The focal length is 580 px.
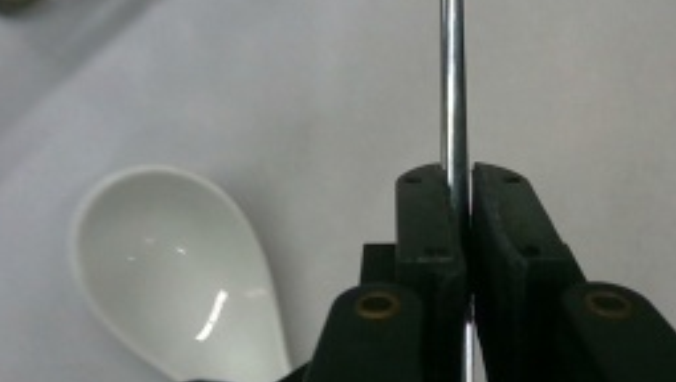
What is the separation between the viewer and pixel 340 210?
0.17 meters

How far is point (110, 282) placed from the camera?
0.534ft

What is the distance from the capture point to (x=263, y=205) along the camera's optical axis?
0.17 meters

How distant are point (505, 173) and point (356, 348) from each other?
0.173ft

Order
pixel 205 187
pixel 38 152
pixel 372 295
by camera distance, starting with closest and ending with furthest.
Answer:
pixel 372 295 < pixel 205 187 < pixel 38 152

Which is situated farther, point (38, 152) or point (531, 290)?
point (38, 152)

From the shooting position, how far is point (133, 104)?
174mm

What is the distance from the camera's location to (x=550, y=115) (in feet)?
0.56

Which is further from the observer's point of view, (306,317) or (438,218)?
(306,317)

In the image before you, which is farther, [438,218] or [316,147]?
[316,147]

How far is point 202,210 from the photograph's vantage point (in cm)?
16.0

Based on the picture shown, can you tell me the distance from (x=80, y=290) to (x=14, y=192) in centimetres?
4.1

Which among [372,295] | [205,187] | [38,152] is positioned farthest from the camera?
[38,152]

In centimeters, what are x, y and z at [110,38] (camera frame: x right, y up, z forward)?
(-6.7, 4.5, 17.8)

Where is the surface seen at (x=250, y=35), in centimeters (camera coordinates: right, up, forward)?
(-2.6, 4.7, 17.8)

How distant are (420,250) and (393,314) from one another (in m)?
0.01

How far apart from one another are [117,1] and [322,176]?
0.08 meters

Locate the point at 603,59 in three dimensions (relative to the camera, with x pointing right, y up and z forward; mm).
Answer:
(85, 42, 174)

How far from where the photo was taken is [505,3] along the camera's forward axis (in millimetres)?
178

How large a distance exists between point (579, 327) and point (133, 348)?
125mm

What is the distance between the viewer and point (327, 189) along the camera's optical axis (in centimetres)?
16.9

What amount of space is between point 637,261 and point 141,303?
0.466 feet

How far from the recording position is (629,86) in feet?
0.57
